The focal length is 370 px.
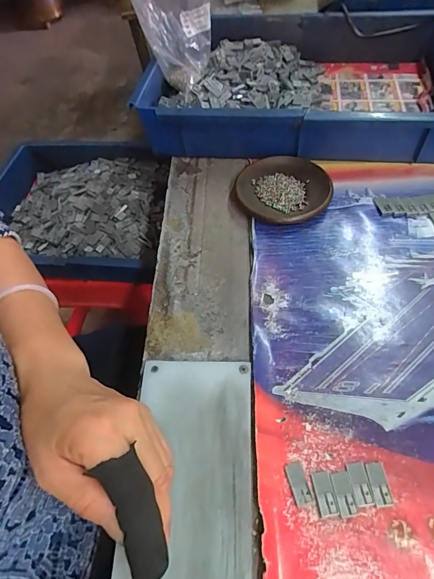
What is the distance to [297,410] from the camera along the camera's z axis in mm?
306

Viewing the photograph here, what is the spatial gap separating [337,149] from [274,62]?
0.776 feet

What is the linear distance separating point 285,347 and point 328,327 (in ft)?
0.152

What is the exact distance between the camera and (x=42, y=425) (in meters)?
0.232

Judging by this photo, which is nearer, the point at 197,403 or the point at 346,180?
the point at 197,403

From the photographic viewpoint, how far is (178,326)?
0.365 metres

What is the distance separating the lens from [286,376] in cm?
32.3

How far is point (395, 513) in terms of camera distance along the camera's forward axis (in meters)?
0.260

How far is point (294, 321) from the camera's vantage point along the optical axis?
351mm

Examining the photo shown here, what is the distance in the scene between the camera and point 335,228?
411 millimetres

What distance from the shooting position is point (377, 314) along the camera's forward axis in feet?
1.131

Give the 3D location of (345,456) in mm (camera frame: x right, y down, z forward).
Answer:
(99, 128, 283)

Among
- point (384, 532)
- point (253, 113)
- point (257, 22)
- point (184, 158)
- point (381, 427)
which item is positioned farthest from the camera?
point (257, 22)

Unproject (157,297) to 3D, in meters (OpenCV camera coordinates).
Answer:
(-0.061, 0.008, 0.384)

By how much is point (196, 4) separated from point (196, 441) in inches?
22.18

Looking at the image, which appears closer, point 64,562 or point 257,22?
point 64,562

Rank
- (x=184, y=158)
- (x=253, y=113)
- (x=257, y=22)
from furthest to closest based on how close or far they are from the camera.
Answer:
(x=257, y=22)
(x=184, y=158)
(x=253, y=113)

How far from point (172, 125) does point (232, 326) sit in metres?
0.268

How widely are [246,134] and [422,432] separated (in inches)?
14.27

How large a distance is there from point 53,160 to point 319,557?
0.807 m

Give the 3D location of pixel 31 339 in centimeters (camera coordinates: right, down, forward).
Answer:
(-13.9, 3.7, 28.7)

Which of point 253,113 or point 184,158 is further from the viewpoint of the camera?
point 184,158

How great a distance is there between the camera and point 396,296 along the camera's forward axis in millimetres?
356
